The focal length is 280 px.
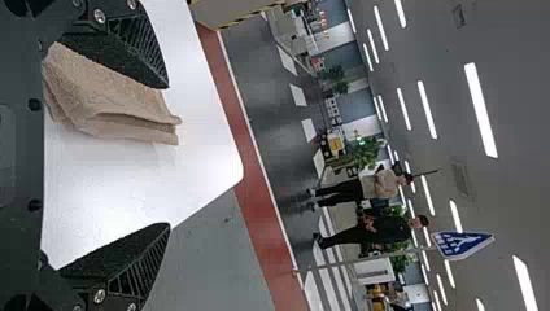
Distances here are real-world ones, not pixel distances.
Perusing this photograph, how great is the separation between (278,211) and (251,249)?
98.6 centimetres

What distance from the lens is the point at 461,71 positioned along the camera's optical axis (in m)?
3.94

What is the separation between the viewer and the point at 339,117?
12.42 meters

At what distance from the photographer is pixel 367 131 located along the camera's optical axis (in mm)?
12173

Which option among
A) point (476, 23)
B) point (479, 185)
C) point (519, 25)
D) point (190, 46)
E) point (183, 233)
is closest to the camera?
point (190, 46)

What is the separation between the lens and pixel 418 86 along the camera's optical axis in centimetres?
627.9

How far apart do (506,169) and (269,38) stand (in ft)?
16.02

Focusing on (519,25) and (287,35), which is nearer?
(519,25)

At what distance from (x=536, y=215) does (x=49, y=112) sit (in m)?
4.34

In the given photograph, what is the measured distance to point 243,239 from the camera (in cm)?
242.4

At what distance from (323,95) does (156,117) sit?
12.48 meters

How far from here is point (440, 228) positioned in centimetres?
803.8

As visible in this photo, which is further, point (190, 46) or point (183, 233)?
point (183, 233)

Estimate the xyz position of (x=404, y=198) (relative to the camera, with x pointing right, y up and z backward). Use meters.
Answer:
(4.873, -1.743, -10.959)

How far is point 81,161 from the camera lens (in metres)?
0.29

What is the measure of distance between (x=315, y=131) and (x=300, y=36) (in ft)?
9.44

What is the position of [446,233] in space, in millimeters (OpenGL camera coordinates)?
(1744, -829, -2908)

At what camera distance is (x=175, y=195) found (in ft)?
1.37

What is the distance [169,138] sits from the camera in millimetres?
407

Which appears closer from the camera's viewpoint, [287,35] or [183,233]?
[183,233]

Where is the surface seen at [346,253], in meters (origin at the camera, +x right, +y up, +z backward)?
(1.683, -2.465, -6.982)

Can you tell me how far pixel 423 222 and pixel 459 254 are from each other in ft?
7.02

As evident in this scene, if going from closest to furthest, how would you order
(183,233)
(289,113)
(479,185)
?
(183,233) < (479,185) < (289,113)
